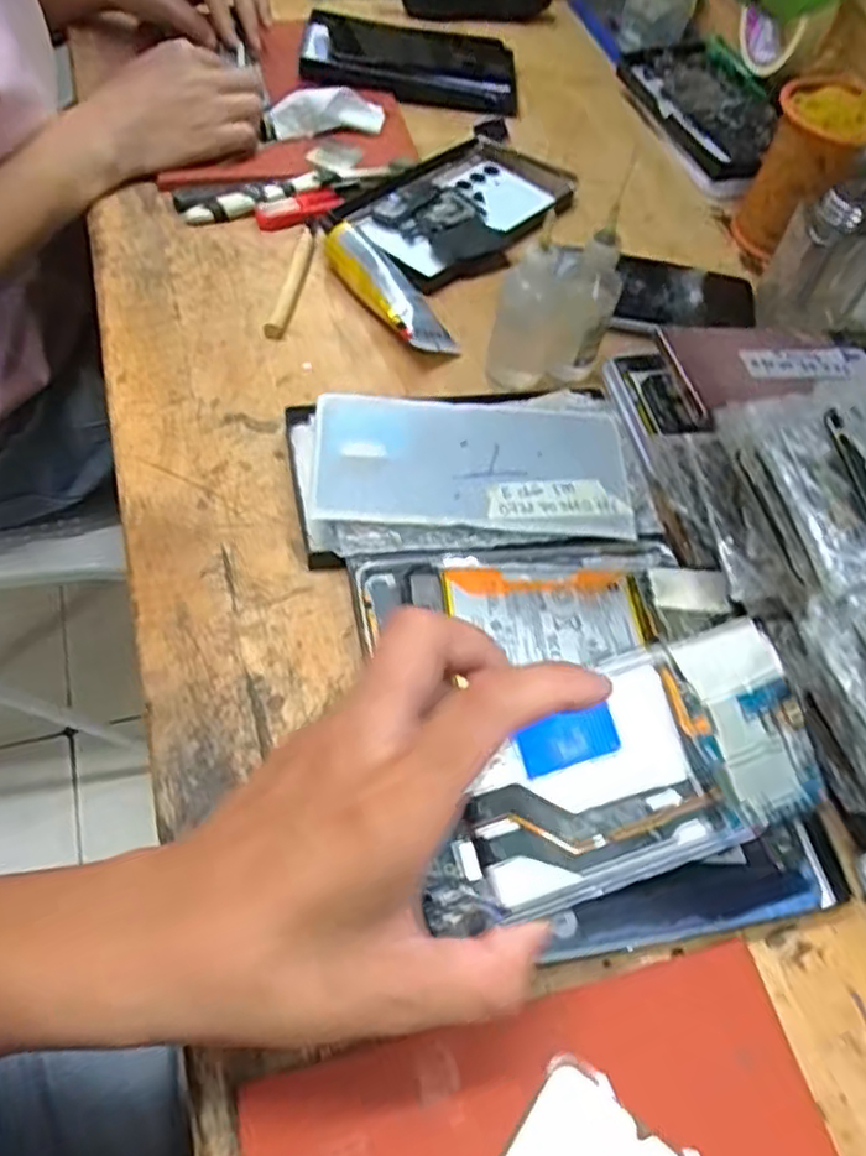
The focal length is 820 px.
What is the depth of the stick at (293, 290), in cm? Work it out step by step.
Opposite edges: (314, 231), (270, 339)
Real size parallel to the image plane: about 7.8 cm
Size in the image = sqrt((314 - 270)^2 + (339 - 231)^2) = 117 px
Distance from the camera = focal length * real size / size in the image = 820 * 7.8 / 117 = 54.7 cm
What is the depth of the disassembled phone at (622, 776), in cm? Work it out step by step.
Opposite edges: (423, 898), (814, 753)
Real size parallel to the image plane: about 14.4 cm
Size in the image = sqrt((814 - 423)^2 + (898 - 753)^2) = 417 px
Distance from the camera = focal length * real size / size in the image = 820 * 14.4 / 417 = 28.3 cm
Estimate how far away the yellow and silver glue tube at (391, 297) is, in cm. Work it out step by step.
Opposite edges: (327, 232), (450, 356)
Real size parallel to the image plane: about 11.3 cm
Size in the image = sqrt((450 - 327)^2 + (356 - 232)^2) = 175 px
Distance from the camera = focal length * real size / size in the image = 820 * 11.3 / 175 = 52.9 cm
